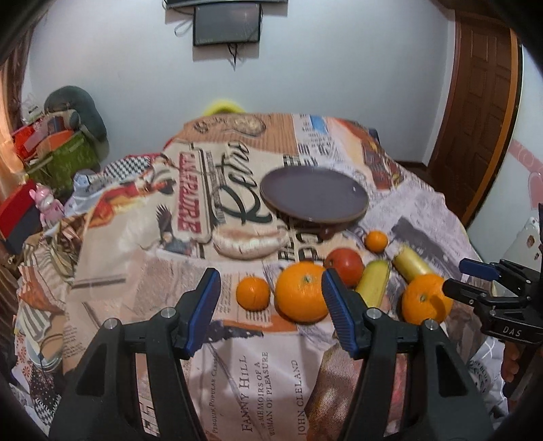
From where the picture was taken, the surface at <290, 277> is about 19.6 cm away.
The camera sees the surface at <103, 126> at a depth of 94.6 cm.
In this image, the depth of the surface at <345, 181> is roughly 39.3 cm.
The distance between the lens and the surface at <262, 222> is 30.7 cm.
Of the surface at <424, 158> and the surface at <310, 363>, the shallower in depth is the surface at <310, 363>.
